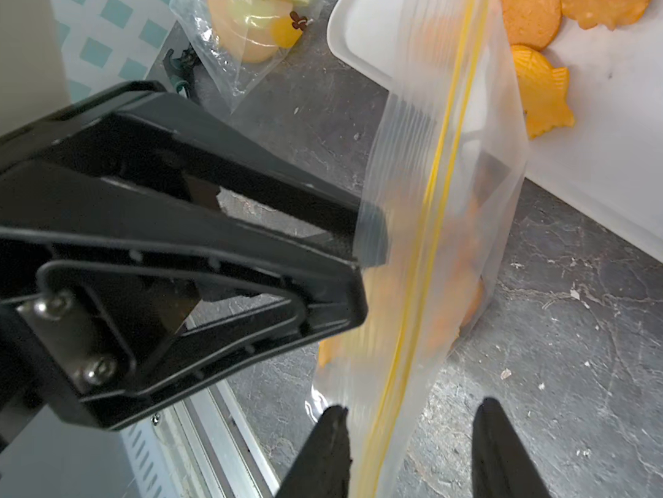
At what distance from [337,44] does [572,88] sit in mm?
198

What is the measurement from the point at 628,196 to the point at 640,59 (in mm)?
72

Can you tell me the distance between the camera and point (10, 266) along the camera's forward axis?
106 millimetres

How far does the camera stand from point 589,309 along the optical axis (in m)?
0.195

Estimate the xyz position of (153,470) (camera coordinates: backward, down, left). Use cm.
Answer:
(-40.6, 17.3, 14.6)

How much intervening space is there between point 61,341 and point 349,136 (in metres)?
0.246

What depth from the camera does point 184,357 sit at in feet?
0.393

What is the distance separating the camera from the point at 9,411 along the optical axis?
12.0 cm

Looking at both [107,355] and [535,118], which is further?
[535,118]

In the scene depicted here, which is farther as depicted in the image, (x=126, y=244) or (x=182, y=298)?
(x=182, y=298)

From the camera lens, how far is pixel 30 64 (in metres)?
0.122

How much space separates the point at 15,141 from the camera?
0.385ft

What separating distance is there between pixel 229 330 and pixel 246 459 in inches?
10.03

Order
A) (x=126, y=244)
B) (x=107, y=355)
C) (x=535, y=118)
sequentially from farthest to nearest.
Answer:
1. (x=535, y=118)
2. (x=107, y=355)
3. (x=126, y=244)

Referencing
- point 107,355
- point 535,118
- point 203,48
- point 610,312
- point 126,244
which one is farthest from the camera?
point 203,48

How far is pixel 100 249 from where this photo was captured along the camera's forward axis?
104 mm

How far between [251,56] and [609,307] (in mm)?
333

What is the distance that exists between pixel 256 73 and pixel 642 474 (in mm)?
395

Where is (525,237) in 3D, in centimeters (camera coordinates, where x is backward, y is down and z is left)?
(-22.1, -0.6, -11.1)

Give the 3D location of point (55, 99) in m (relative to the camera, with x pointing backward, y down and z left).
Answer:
(-0.133, -0.042, 0.079)

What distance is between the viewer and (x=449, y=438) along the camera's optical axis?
0.236m

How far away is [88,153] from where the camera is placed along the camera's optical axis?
0.120 meters

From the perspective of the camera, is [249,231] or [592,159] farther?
[592,159]
